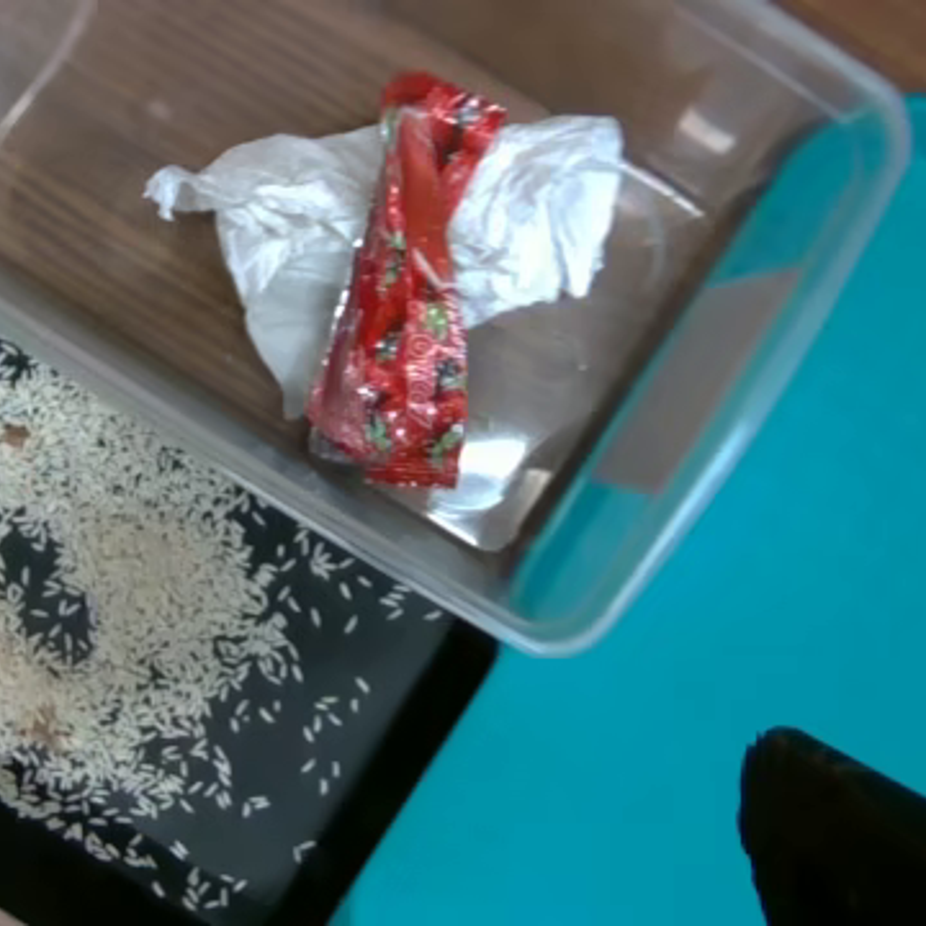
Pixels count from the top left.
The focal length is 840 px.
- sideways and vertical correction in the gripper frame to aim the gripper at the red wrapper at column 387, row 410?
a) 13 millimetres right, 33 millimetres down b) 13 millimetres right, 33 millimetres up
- a
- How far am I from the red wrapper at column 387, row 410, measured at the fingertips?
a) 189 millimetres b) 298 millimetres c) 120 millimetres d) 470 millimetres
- a
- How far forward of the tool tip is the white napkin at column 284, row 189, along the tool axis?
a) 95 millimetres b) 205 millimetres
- b
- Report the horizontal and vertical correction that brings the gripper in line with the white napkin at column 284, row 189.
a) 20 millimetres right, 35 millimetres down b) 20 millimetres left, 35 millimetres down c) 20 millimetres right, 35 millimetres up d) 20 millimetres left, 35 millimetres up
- d
